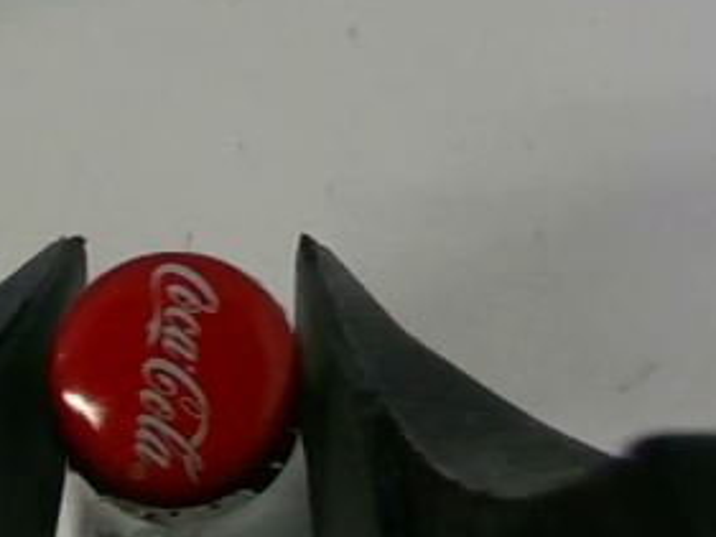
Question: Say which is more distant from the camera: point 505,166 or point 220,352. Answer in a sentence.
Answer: Point 505,166 is the more distant one.

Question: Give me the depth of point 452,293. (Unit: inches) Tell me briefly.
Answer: Roughly 16.0 inches.

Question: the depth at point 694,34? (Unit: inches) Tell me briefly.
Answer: Close to 17.9 inches.

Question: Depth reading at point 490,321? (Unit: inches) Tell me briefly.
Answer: 16.0 inches.

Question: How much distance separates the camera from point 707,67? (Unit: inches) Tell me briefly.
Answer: Approximately 17.7 inches.

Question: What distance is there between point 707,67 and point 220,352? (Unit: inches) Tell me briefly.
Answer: 15.6 inches

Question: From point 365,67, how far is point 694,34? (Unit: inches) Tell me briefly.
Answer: Roughly 5.8 inches.

